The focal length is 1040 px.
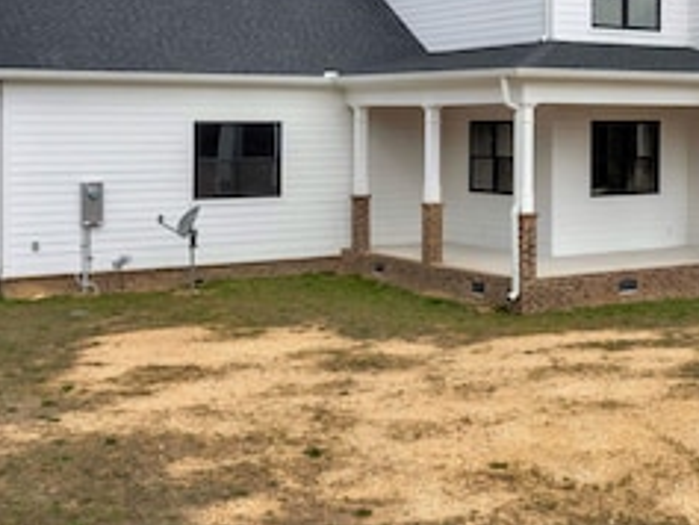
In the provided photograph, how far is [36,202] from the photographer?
53.7ft

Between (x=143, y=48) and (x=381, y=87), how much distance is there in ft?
12.3

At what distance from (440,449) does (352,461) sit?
2.32 ft

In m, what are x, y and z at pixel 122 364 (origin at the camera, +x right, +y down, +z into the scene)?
(-2.31, 1.02, 11.96)

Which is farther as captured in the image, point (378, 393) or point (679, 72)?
point (679, 72)

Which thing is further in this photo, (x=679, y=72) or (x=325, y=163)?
(x=325, y=163)

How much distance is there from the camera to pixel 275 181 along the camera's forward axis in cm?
1779

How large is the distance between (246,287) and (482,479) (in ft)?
31.1

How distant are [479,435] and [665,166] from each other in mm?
9786

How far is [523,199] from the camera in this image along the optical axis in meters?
14.3

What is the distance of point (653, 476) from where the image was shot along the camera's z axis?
302 inches

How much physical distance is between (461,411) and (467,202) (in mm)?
8857

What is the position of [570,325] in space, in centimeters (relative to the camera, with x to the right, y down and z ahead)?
(284, 83, 1333)

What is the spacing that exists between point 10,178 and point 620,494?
37.5 feet

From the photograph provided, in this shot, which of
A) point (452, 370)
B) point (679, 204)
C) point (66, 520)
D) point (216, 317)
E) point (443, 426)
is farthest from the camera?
point (679, 204)

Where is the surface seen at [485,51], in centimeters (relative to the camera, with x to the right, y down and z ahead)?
(224, -351, 1708)

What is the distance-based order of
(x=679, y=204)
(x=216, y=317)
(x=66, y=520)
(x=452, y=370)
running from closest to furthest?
(x=66, y=520), (x=452, y=370), (x=216, y=317), (x=679, y=204)

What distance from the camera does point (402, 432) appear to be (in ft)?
29.6

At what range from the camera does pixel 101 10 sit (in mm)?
17721

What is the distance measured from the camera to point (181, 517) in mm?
7326

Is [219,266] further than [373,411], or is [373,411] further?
[219,266]

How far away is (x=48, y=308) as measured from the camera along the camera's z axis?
51.0 feet

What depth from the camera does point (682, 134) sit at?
1723 centimetres
